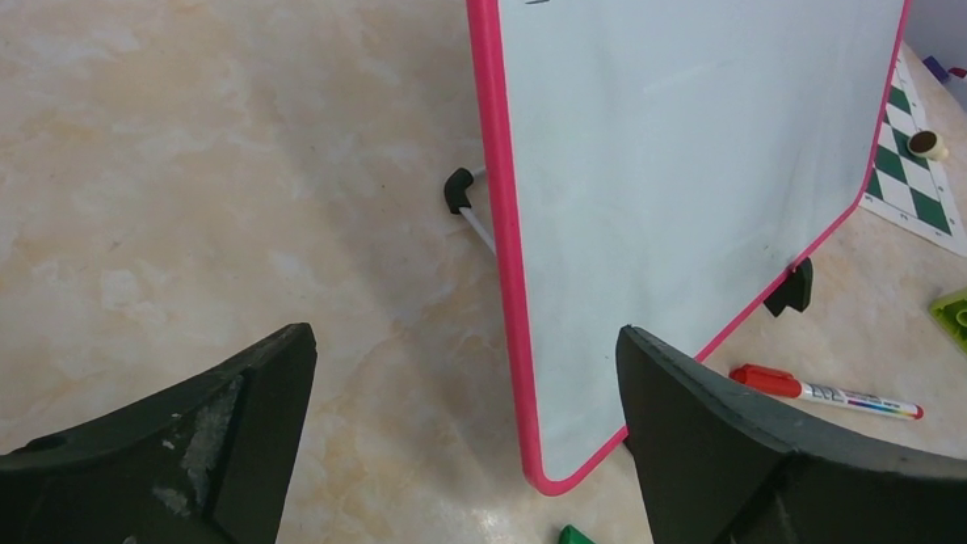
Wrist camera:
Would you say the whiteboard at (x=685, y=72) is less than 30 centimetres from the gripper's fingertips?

Yes.

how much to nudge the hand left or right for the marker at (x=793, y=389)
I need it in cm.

right: 18.3

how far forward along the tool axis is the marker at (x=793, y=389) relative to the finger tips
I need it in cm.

6.8

